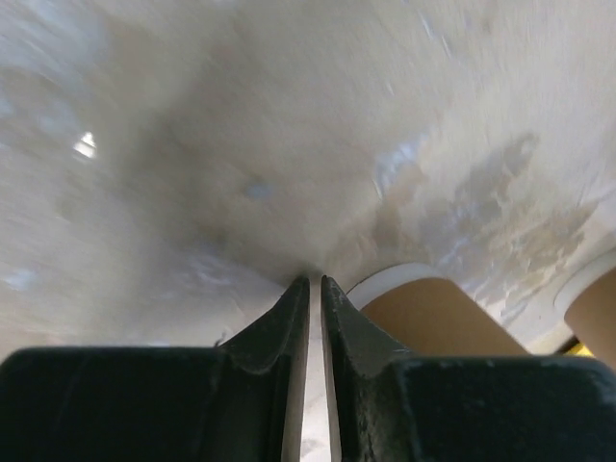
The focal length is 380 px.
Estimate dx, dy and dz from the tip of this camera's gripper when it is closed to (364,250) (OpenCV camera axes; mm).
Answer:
(21, -12, 2)

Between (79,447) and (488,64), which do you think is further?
(488,64)

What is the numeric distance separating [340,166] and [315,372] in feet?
0.408

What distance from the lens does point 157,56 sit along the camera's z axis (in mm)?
82

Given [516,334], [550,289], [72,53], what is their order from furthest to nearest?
1. [516,334]
2. [550,289]
3. [72,53]

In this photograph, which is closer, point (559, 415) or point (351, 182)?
point (559, 415)

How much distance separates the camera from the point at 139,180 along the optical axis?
3.89 inches

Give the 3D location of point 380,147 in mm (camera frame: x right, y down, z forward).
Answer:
(21, -28, 121)

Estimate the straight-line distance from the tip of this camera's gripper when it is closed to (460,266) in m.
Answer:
0.082

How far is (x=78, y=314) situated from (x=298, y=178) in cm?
8.2

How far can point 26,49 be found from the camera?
2.89 inches

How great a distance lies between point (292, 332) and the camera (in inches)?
3.95

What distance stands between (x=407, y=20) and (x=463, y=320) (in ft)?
0.335

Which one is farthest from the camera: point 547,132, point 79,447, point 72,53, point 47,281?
point 547,132

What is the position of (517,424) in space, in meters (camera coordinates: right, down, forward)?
(0.016, 0.015, 0.030)

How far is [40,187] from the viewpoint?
0.091m

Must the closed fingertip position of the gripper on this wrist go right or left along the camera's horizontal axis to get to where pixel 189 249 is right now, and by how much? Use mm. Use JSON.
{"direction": "left", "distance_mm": 38}

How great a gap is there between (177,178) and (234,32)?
0.040m

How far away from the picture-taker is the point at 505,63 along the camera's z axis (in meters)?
0.118

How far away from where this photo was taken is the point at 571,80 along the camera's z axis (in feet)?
0.437

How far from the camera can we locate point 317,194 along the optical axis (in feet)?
0.407

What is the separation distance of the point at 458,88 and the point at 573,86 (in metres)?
0.052

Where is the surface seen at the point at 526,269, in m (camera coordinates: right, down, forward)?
(0.122, 0.019, 0.217)

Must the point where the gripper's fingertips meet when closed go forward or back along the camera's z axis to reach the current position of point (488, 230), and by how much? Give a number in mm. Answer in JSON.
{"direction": "forward", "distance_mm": 26}

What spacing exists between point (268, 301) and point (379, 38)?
0.257ft

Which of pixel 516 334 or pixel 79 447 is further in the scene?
pixel 516 334

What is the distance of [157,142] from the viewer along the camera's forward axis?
0.094m
